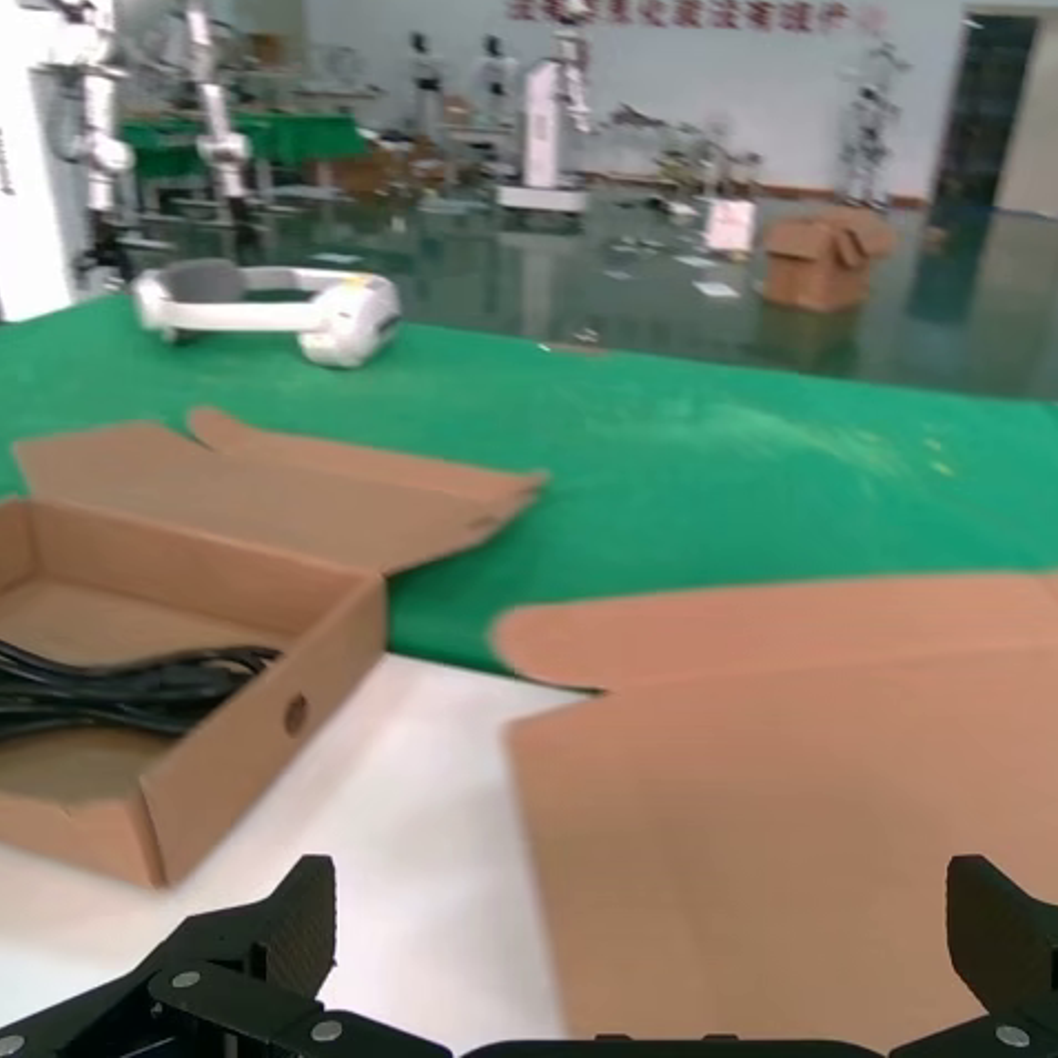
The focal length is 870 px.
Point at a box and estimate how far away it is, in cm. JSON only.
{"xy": [823, 253], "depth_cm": 328.6}
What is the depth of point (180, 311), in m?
0.801
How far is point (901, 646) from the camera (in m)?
0.467
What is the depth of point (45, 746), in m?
0.389
